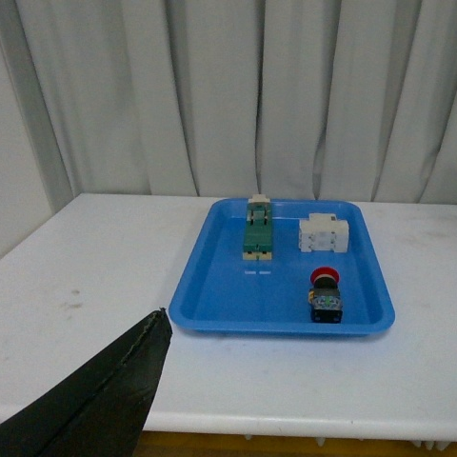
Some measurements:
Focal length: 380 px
<question>Is the button at (324, 294) to the gripper's left or to its right?</question>
<answer>Right!</answer>
<question>What advance is still needed to bring the fingertips level with the button at (324, 294)?</question>
<answer>I'd say 11.4 inches.</answer>
